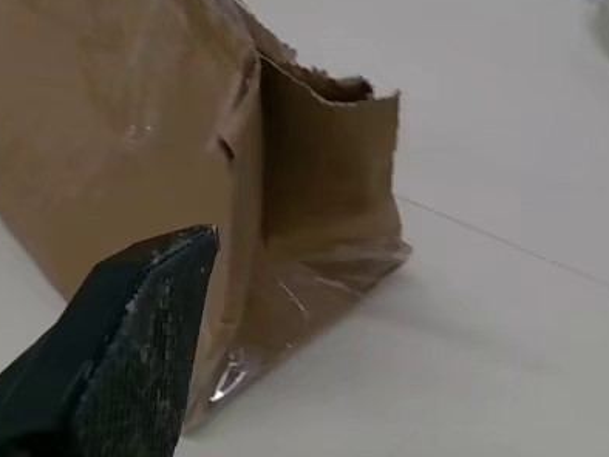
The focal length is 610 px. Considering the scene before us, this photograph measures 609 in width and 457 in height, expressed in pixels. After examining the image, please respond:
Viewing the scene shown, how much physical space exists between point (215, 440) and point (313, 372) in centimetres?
4.7

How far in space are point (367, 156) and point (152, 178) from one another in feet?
0.22

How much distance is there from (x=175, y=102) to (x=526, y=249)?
0.23m

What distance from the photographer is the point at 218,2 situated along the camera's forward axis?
6.31 inches

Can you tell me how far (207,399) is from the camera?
22.3 cm

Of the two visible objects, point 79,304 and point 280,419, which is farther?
point 280,419

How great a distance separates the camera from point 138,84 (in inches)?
7.56

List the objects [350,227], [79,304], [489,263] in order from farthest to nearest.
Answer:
[489,263] > [350,227] > [79,304]

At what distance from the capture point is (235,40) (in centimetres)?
15.8

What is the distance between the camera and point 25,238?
248mm

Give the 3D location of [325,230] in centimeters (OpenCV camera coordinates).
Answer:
(0.8, 0.1, 21.4)

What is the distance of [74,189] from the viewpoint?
223 millimetres

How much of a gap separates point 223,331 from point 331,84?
8.6 cm

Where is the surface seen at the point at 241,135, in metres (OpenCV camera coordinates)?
(-0.016, -0.024, 0.158)

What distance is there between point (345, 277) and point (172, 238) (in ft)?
0.55

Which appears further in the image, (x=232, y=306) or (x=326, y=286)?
(x=326, y=286)

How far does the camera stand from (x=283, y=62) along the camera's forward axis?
0.16 meters

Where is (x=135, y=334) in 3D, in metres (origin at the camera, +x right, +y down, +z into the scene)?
(-0.019, 0.012, 0.072)

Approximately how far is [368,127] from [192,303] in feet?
0.33

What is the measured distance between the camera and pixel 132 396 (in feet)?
0.23

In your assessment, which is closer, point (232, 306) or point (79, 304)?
point (79, 304)

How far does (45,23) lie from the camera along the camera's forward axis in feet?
0.71

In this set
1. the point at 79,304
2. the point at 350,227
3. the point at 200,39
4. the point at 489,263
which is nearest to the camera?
the point at 79,304
